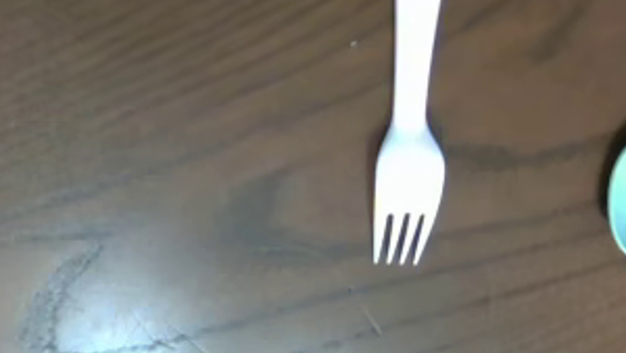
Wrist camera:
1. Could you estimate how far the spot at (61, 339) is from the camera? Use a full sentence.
From the viewpoint of this photo, the spot at (61, 339) is 25.7 cm away.
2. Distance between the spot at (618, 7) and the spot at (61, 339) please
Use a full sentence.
The distance from the spot at (618, 7) to the spot at (61, 339) is 24.4 cm.
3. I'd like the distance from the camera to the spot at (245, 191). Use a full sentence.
The camera sees the spot at (245, 191) at a depth of 25.7 cm.
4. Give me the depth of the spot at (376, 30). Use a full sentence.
Measured from the camera, the spot at (376, 30) is 25.3 cm away.
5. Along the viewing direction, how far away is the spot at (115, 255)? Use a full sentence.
The depth of the spot at (115, 255) is 25.4 cm.
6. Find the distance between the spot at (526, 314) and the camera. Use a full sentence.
The distance between the lens and the spot at (526, 314) is 28.7 cm.
